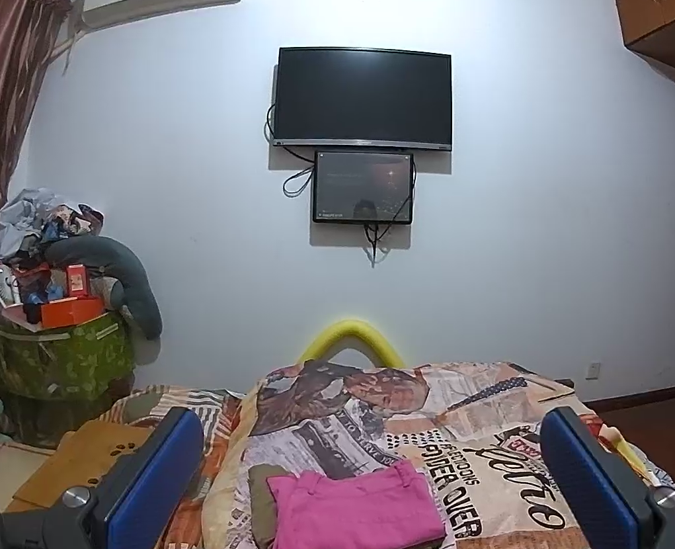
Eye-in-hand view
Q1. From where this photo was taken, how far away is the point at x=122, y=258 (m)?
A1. 1.53

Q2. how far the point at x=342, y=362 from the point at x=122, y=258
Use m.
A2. 1.05

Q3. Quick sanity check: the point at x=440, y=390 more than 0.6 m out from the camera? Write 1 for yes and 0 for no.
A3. 1

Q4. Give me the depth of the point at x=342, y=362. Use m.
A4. 1.76

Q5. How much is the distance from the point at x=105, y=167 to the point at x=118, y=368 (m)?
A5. 0.92

